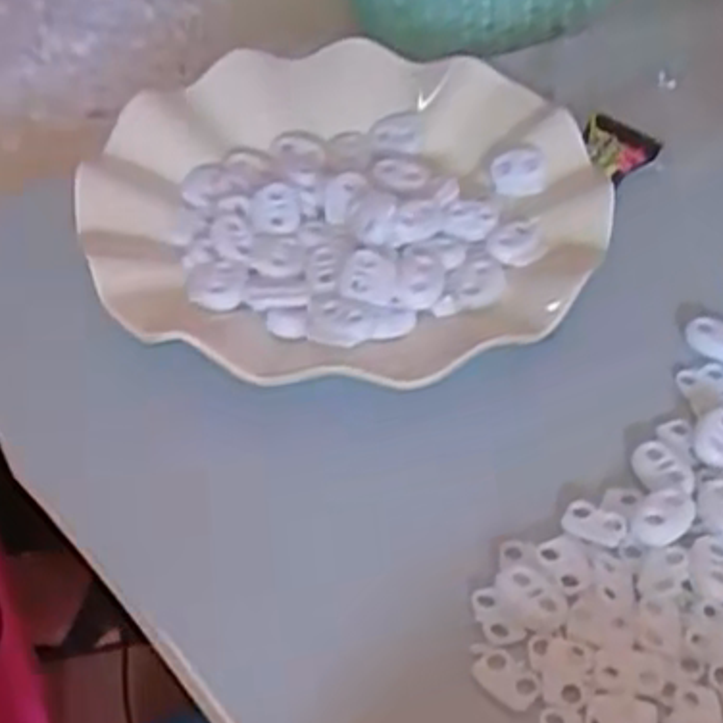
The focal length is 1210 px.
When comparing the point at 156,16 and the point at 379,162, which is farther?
the point at 156,16

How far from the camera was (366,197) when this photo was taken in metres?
0.421

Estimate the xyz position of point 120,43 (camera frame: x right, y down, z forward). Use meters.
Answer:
(-0.135, -0.179, 0.690)

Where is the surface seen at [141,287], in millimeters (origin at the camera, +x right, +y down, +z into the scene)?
(-73, -25, 406)

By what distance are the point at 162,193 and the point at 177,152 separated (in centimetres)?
4.5

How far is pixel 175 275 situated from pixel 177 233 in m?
0.023

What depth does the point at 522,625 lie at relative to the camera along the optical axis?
324mm

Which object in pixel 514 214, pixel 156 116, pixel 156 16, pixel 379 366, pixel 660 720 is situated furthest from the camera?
pixel 156 16

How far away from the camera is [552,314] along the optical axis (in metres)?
0.386

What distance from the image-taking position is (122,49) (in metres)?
0.692

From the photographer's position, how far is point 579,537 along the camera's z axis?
34.5cm

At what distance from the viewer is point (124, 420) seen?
1.377 feet

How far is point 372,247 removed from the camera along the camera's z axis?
1.332 feet

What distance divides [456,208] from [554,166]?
0.153 ft

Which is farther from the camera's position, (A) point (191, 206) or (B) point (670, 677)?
(A) point (191, 206)

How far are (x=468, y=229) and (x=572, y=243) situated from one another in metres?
0.036

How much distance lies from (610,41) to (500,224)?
0.418ft

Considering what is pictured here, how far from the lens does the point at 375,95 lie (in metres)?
0.475

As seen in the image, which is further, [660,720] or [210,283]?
[210,283]

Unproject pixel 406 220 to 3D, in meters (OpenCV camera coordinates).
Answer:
(0.016, -0.049, 0.415)

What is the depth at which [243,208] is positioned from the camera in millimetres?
426

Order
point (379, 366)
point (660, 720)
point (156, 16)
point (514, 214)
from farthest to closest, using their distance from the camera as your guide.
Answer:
1. point (156, 16)
2. point (514, 214)
3. point (379, 366)
4. point (660, 720)

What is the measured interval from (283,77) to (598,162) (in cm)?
13.3
